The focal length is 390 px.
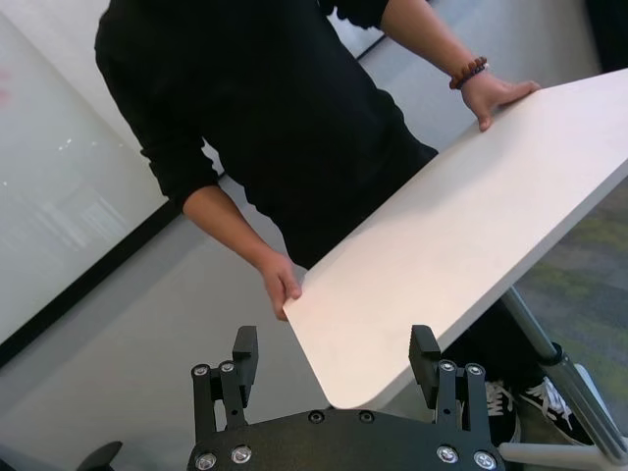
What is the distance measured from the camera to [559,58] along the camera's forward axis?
1.507 metres

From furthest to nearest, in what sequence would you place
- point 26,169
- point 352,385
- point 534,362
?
1. point 26,169
2. point 534,362
3. point 352,385

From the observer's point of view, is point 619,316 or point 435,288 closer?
point 435,288

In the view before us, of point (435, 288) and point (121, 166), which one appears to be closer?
point (435, 288)

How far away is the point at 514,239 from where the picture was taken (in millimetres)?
414

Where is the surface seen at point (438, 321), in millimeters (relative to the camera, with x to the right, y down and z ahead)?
(132, 84, 395)

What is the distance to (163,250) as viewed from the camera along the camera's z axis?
127.2cm

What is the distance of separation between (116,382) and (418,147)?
1.251 metres

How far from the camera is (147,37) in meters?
0.631

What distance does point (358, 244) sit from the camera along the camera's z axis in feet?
2.305

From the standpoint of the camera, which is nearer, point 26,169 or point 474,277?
point 474,277

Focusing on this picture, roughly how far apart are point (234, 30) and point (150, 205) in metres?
0.755

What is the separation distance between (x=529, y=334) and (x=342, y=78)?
55.8 cm

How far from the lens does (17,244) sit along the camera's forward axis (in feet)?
3.759

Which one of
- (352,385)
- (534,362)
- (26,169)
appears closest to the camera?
(352,385)

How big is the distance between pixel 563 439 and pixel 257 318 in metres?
0.977

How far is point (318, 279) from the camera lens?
2.306 feet

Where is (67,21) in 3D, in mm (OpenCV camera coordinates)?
(-673, -607, 1060)

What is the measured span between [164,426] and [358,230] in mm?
1161

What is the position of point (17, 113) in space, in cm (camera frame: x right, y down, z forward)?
(-82.1, -35.4, 107.1)

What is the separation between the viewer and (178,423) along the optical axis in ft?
4.705

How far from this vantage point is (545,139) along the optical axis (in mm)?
533

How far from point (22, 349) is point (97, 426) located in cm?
37.8
